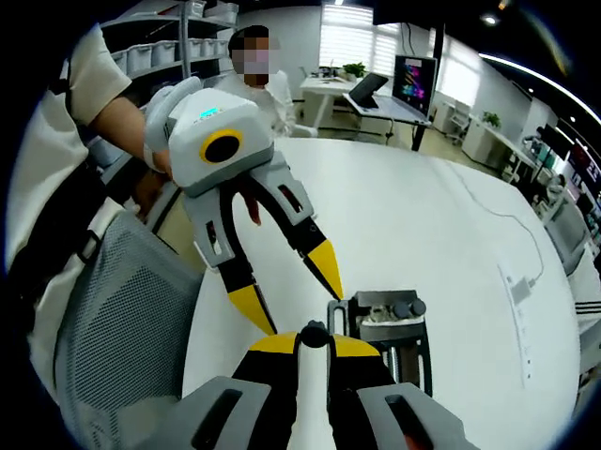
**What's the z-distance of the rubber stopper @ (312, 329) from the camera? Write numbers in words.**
twelve centimetres

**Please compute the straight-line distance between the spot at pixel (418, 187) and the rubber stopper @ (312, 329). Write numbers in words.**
forty-five centimetres

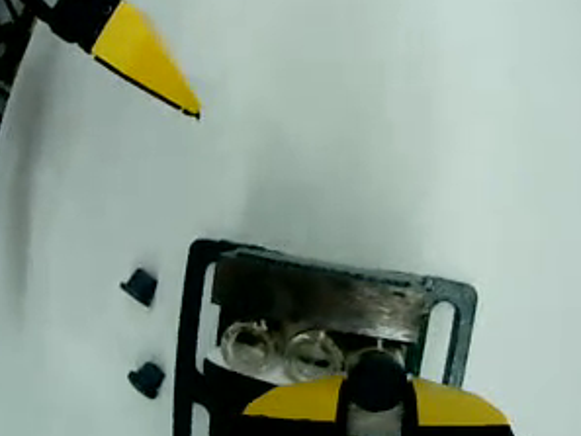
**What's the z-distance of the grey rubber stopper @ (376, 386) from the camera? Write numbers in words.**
twelve centimetres

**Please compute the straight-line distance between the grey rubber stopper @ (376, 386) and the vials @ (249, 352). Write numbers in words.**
five centimetres

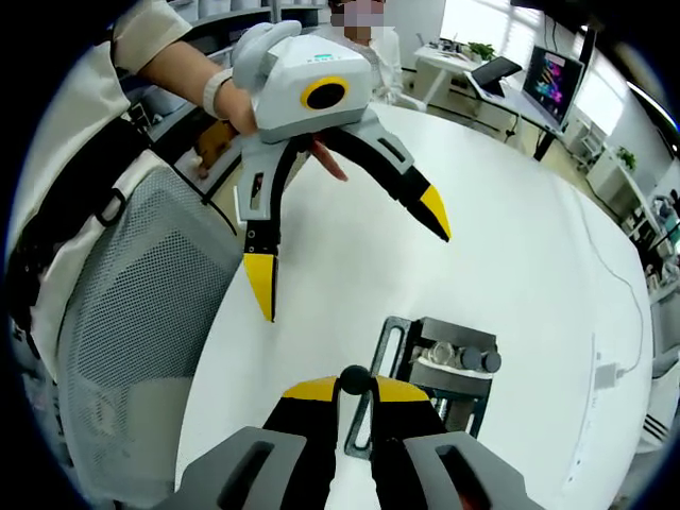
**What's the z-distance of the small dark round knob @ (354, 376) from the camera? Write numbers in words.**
twelve centimetres

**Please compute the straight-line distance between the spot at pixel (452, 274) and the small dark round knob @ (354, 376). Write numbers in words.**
nineteen centimetres

